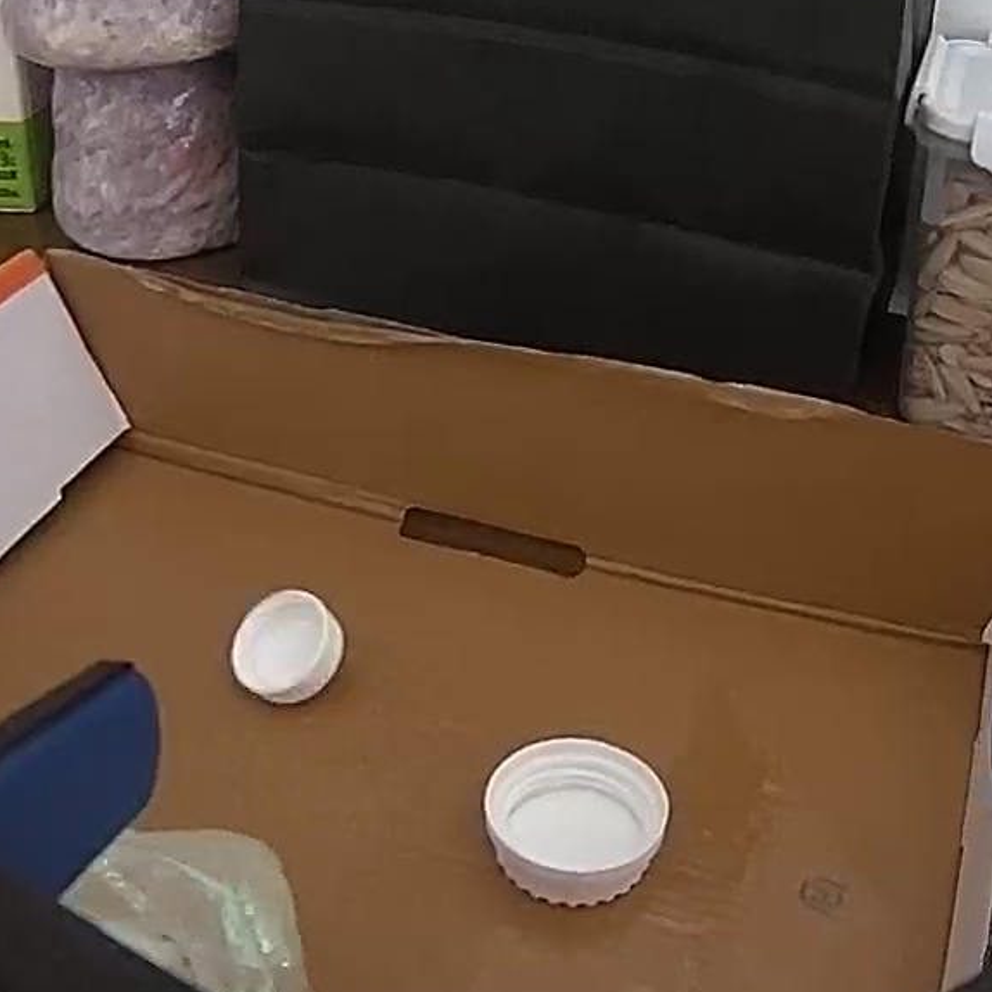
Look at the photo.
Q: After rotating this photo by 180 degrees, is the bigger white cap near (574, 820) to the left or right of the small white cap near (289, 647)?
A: Left
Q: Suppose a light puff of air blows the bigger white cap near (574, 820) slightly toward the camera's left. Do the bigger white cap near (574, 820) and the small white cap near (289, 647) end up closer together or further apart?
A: Closer together
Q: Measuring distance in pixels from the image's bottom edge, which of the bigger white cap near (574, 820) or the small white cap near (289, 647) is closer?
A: The bigger white cap
